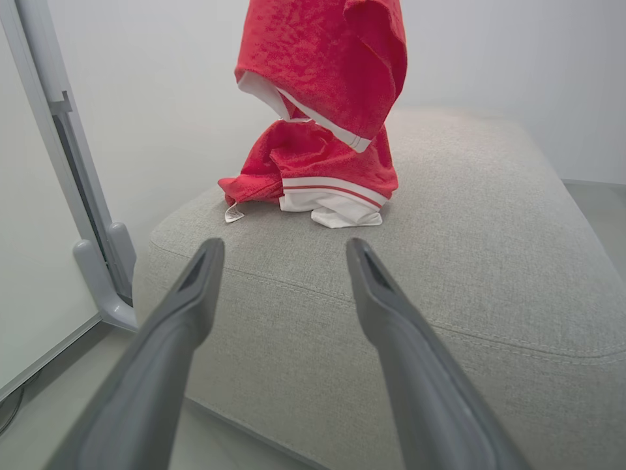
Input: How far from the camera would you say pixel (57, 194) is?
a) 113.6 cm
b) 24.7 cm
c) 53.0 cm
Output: c
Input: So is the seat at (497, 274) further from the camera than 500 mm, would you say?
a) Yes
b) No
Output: b
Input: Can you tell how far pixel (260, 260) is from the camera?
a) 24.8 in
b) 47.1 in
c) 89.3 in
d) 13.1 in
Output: d
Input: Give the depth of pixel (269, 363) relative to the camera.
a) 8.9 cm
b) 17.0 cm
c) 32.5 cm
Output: c
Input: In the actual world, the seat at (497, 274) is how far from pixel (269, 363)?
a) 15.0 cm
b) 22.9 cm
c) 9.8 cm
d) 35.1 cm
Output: b
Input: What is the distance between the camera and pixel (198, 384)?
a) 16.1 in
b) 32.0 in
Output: a
